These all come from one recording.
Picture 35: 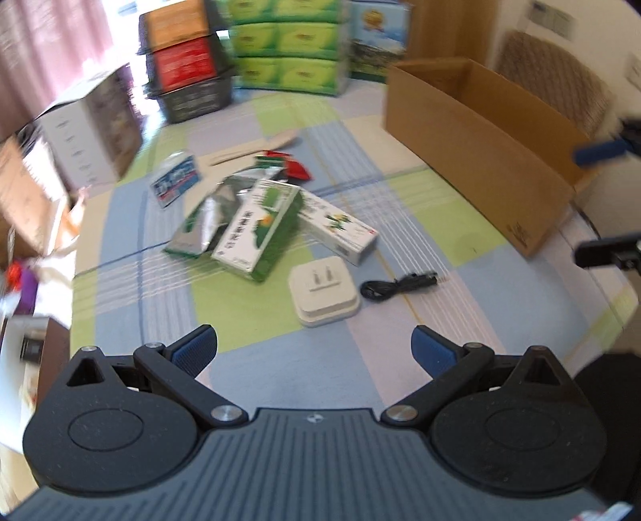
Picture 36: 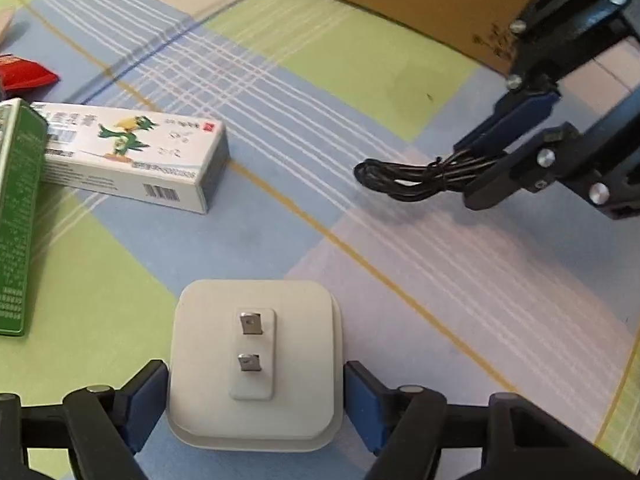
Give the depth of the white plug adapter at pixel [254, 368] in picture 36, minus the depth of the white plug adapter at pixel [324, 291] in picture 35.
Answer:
-15.0cm.
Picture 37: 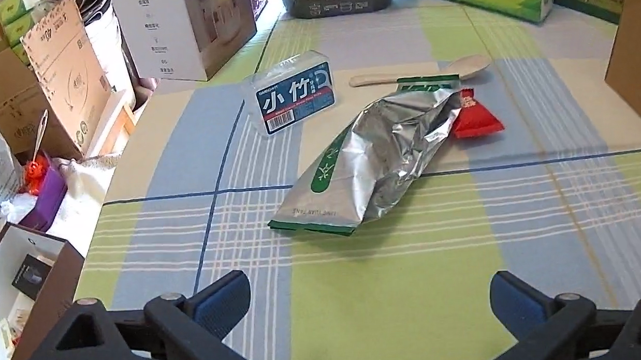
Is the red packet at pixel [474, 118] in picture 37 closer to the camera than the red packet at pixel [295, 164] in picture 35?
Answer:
Yes.
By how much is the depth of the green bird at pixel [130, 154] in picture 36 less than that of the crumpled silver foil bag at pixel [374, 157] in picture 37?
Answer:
7.7cm.
